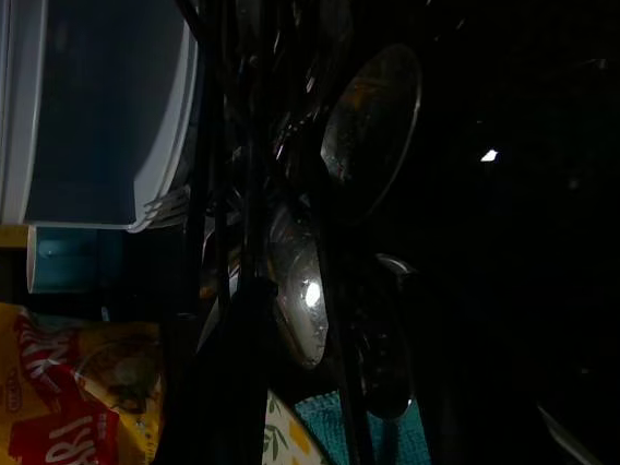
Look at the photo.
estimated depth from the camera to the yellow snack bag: 0.284 m
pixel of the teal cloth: [402, 462]
